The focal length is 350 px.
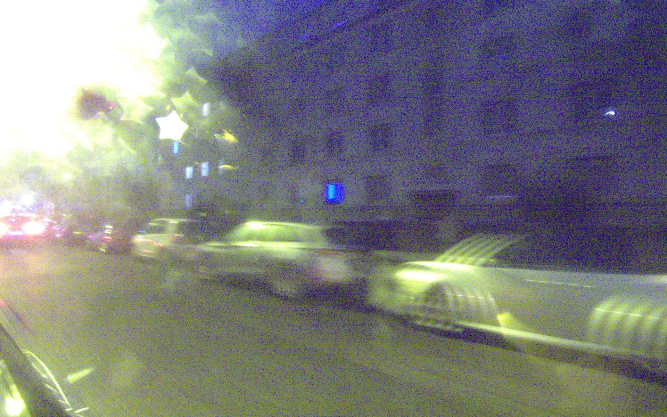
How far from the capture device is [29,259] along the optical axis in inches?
502

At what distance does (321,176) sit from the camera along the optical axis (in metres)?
24.0

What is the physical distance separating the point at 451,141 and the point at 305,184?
10726mm

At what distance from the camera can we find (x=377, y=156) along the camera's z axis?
21.3m

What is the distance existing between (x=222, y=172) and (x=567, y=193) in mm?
28148

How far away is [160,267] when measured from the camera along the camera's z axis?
9900mm

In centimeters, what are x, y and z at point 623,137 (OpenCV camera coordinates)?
(1150, -263, 1352)

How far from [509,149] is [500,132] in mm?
1030

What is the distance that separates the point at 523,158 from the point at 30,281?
18022 millimetres

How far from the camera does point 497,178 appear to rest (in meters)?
16.6

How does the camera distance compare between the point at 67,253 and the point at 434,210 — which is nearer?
the point at 67,253

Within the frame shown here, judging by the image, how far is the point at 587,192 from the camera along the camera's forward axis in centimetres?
1053

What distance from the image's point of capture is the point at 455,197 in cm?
1782

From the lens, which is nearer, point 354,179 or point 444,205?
point 444,205

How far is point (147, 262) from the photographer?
1054 cm

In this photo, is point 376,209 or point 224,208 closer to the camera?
point 376,209

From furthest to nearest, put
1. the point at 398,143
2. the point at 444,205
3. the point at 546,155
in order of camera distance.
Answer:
1. the point at 398,143
2. the point at 444,205
3. the point at 546,155

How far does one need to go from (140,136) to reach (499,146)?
19844mm

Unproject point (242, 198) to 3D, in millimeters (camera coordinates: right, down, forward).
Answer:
(-7544, -712, 30558)

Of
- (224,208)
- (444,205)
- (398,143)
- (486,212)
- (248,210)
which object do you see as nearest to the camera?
(486,212)

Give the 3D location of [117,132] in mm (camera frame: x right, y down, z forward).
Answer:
(-13391, -4625, 22050)

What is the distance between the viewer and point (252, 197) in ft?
95.5

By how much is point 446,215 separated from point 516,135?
4.91 m
